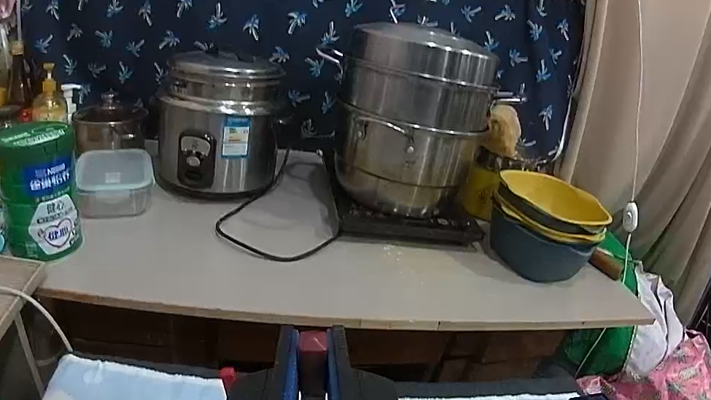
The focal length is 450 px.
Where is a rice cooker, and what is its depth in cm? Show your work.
Position in the image: (216, 133)
Opposite edges: (213, 198), (222, 53)
Size in pixels = √((222 - 213)² + (198 - 53)²) = 145 px
True size ≈ 26.8 cm
Distance = focal length · true size / size in pixels = 450 · 26.8 / 145 = 83.2 cm
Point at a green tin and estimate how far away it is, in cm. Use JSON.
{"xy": [39, 194], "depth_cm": 53.5}
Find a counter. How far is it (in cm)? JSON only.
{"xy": [346, 272], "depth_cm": 68.8}
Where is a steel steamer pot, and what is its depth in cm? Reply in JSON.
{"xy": [413, 118], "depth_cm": 70.3}
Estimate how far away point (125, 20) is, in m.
0.932
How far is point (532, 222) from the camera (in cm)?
69.3
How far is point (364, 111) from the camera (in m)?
0.735
